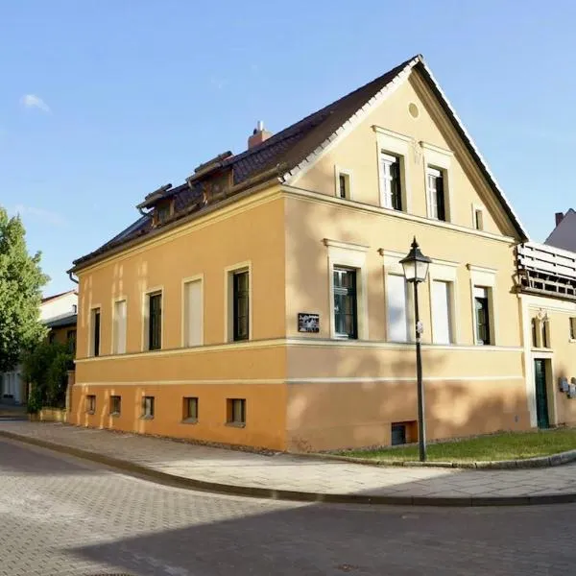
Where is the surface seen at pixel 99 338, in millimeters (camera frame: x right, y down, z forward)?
(-7091, 1894, 24109)

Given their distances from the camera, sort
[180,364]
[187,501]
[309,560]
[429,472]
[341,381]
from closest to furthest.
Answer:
1. [309,560]
2. [187,501]
3. [429,472]
4. [341,381]
5. [180,364]

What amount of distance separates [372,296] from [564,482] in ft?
23.6

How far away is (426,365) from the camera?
58.3 ft

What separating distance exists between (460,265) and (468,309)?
1.36 m

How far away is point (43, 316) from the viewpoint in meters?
52.8

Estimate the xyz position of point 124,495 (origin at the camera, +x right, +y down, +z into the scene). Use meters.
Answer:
(-2.61, 3.32, 10.23)

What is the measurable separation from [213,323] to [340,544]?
35.6 feet

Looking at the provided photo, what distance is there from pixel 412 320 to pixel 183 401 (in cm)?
682

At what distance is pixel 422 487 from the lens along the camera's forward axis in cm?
1023

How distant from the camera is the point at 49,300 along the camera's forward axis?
54094 millimetres

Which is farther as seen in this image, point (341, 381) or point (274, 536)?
point (341, 381)

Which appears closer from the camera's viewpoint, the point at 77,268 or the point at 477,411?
the point at 477,411

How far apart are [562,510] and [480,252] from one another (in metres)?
12.3

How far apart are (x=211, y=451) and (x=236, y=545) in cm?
833

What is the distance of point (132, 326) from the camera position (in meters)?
21.5

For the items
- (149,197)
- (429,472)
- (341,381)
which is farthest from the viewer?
(149,197)

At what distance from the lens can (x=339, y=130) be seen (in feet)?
54.0

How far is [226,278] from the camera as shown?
17.0 meters

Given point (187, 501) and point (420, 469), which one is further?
point (420, 469)

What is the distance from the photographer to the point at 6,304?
33.6 metres

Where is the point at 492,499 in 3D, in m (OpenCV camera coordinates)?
(2.97, 3.07, 9.29)

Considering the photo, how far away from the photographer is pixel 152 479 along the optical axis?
12.2m
